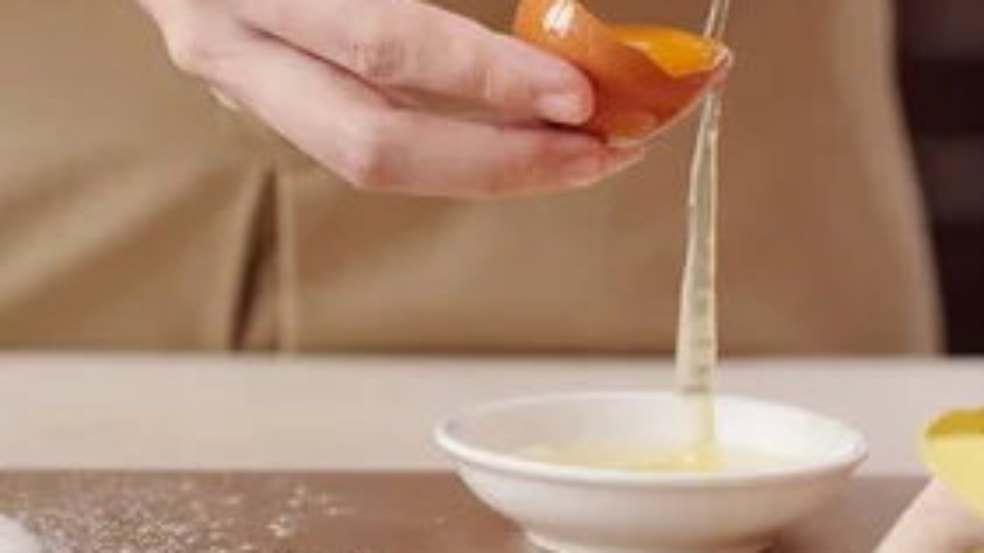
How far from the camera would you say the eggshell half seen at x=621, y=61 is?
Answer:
4.3 ft.
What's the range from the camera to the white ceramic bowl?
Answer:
4.3 ft.
